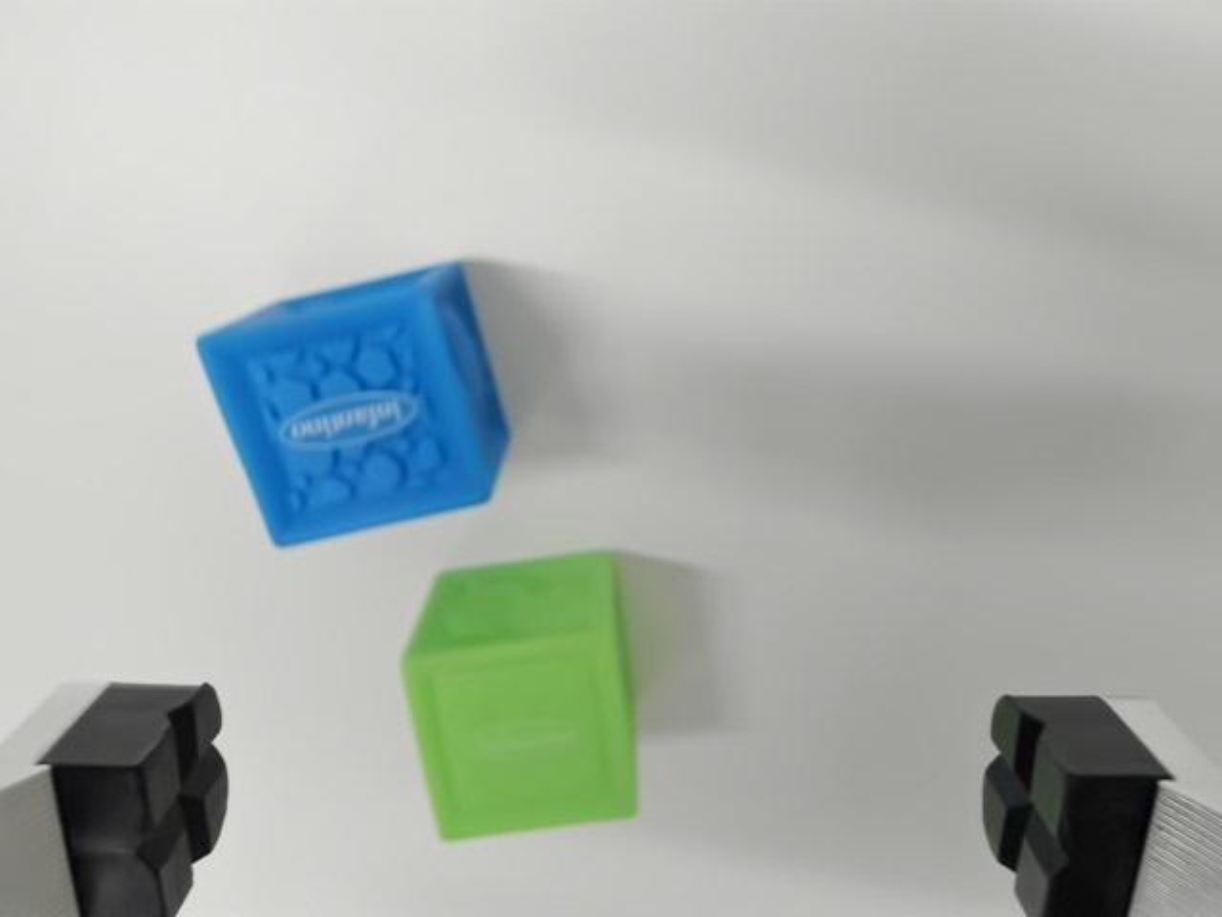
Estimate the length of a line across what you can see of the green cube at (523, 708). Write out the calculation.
True span: about 7.5 cm
Edge pixels: (504, 564), (539, 828)
Apparent span = sqrt((539 - 504)^2 + (828 - 564)^2) = 266 px
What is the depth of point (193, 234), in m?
0.262
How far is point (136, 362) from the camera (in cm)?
27.2
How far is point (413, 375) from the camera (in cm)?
22.3
